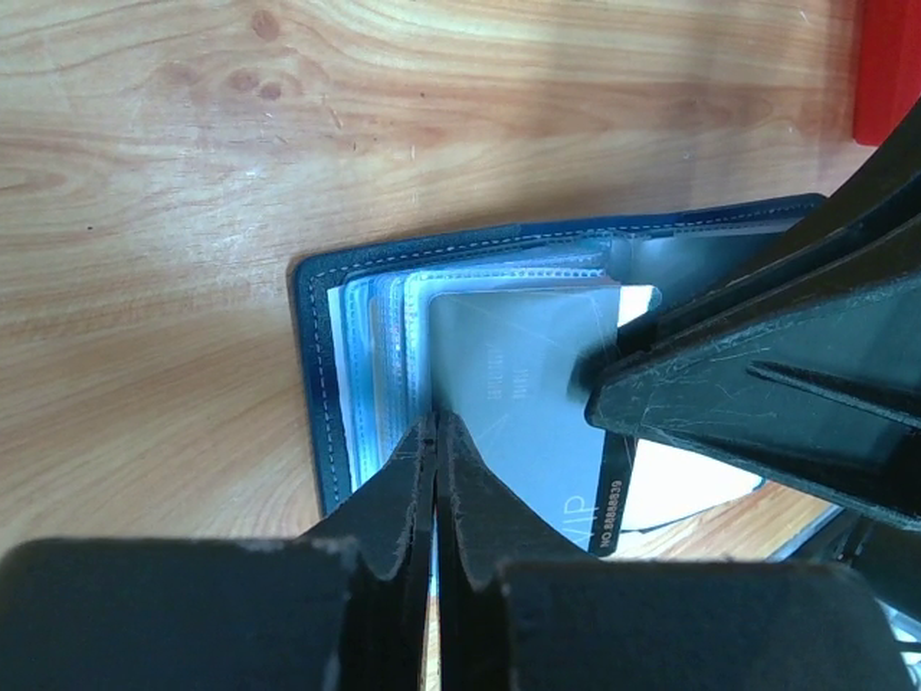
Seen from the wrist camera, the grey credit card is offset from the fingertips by 1.9 centimeters to the right.
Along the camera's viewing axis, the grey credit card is 14.7 centimeters out.
